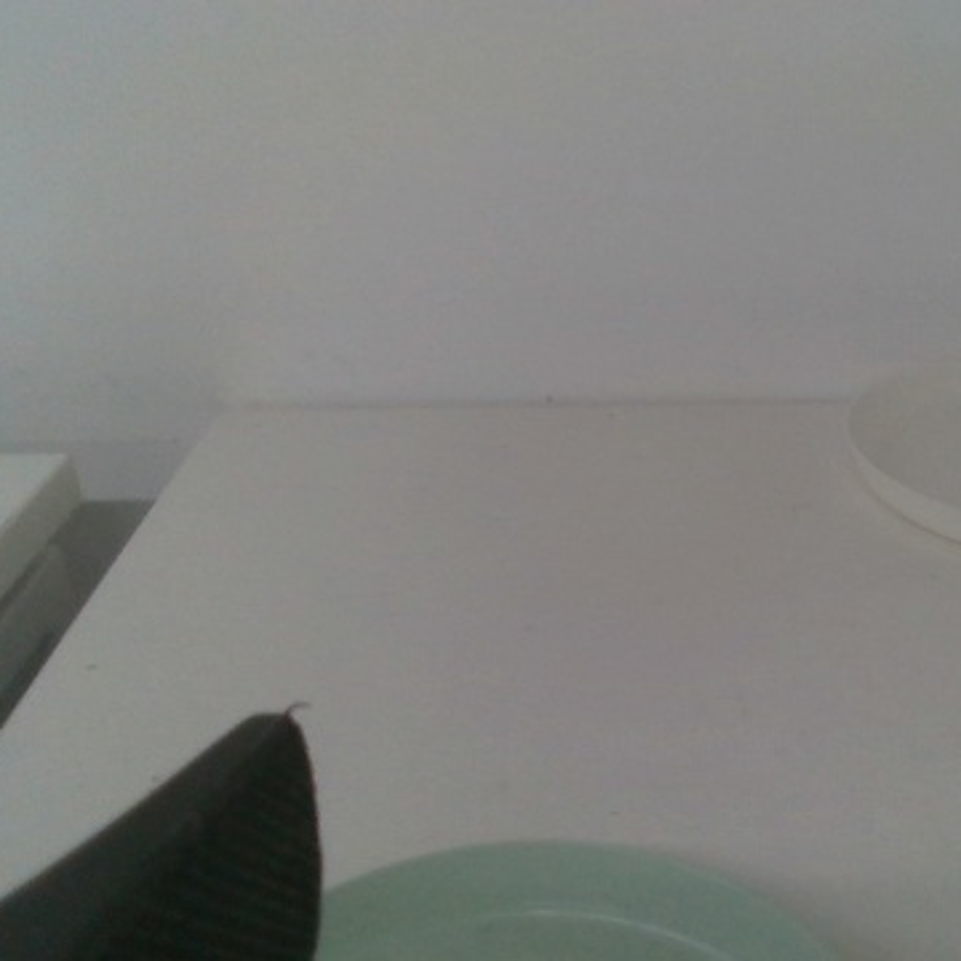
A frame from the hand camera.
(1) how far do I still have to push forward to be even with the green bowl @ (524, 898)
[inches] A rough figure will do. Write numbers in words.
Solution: seven inches
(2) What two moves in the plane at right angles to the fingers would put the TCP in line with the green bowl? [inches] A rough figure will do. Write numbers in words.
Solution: one inch left, six inches down
